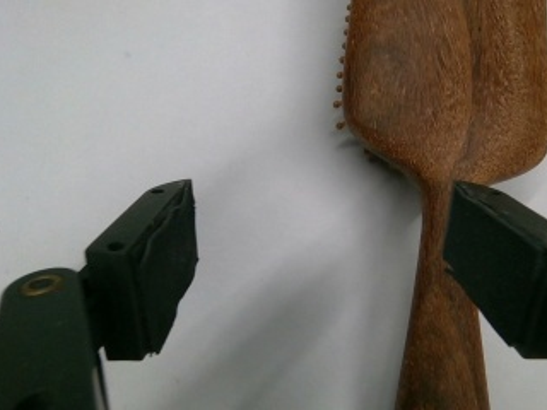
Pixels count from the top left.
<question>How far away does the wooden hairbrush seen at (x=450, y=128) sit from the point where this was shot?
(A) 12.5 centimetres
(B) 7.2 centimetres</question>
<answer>A</answer>
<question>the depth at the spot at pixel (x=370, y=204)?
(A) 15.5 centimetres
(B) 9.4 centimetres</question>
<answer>A</answer>
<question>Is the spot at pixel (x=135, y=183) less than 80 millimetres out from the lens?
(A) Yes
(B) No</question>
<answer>B</answer>
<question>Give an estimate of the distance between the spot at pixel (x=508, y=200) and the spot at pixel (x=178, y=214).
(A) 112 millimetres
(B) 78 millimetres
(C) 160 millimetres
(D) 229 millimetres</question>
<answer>B</answer>
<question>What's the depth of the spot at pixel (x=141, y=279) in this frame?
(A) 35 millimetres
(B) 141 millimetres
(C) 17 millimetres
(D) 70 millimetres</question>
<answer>D</answer>
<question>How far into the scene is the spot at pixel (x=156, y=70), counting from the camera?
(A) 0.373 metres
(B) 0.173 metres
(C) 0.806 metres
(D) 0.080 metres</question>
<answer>B</answer>
